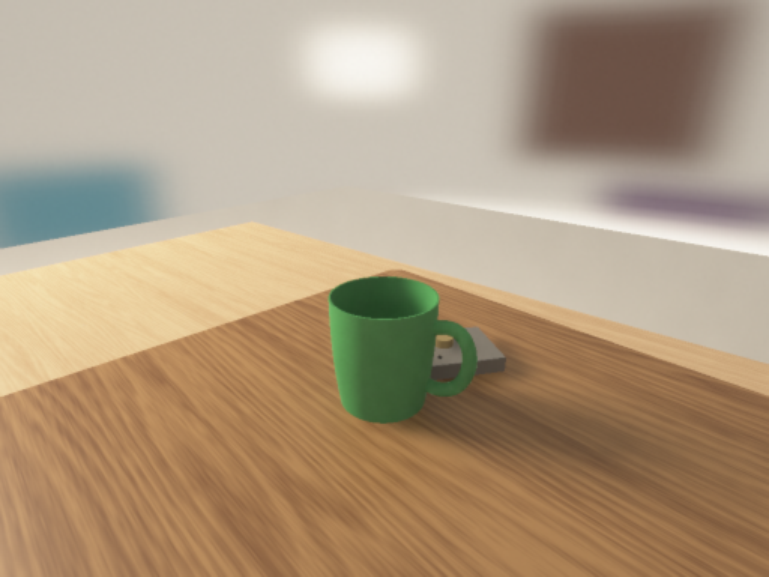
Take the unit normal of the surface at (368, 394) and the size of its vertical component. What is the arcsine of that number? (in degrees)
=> 6
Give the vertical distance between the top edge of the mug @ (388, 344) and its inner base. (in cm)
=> 8.0
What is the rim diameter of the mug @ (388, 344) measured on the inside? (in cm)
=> 7.3
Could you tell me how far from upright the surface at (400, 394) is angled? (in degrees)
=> 7
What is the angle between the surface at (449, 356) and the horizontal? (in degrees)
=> 2
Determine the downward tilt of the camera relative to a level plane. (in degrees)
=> 22
